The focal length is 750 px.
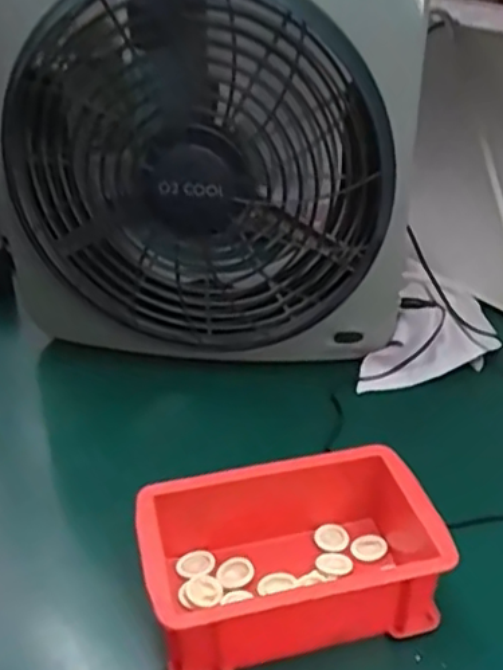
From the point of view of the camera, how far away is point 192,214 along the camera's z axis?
0.54 m

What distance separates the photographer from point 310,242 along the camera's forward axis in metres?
0.54

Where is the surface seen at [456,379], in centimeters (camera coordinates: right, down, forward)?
(16.3, 3.5, 58.9)

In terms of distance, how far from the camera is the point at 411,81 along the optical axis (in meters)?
0.49

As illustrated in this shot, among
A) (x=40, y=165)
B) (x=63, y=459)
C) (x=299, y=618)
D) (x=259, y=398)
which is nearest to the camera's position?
(x=299, y=618)

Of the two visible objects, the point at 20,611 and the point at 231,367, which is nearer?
the point at 231,367

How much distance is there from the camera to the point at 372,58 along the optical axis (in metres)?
0.48

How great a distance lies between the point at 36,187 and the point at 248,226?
16.5cm

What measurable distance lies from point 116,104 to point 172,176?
0.06 metres

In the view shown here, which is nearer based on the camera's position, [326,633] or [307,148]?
[326,633]

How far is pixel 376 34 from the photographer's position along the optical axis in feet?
1.57

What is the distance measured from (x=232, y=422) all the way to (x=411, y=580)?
32.2cm

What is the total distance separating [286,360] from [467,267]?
19.8cm

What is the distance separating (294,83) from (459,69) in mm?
194

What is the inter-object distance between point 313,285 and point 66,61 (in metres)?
0.23

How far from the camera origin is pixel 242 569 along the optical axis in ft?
1.36

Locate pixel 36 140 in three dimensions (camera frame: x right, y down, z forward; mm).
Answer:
(-154, -140, 560)

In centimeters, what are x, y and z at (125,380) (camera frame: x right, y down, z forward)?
(-11.1, 4.1, 66.9)

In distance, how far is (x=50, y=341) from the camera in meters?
0.66

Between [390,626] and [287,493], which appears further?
[287,493]

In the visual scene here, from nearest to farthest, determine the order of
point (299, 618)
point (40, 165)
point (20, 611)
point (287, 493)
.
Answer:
point (299, 618), point (287, 493), point (40, 165), point (20, 611)

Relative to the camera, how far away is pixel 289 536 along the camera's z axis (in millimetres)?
439

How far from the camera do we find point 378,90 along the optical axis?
1.605 ft
